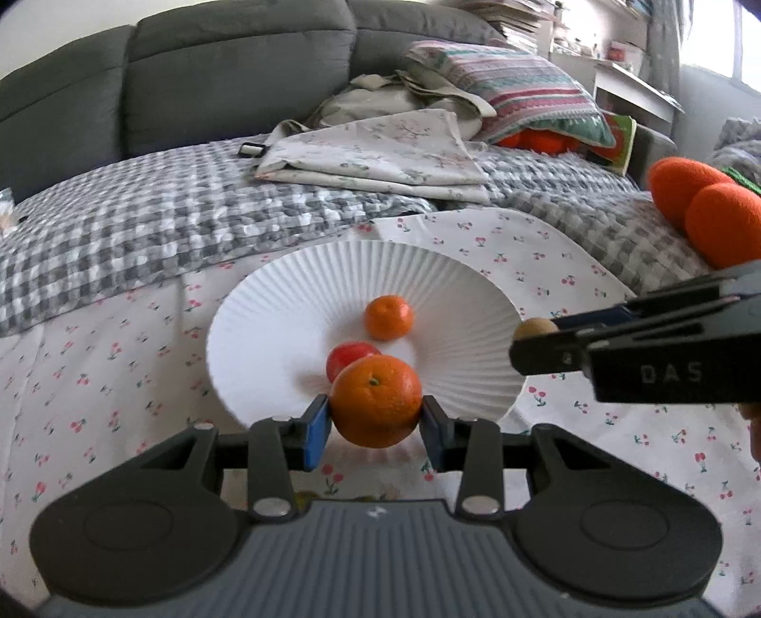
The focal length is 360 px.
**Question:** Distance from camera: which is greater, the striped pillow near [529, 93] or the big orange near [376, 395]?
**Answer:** I'd go with the striped pillow.

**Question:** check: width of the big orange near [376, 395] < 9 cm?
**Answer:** Yes

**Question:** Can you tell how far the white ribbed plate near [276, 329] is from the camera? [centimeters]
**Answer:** Looks like 25.1 cm.

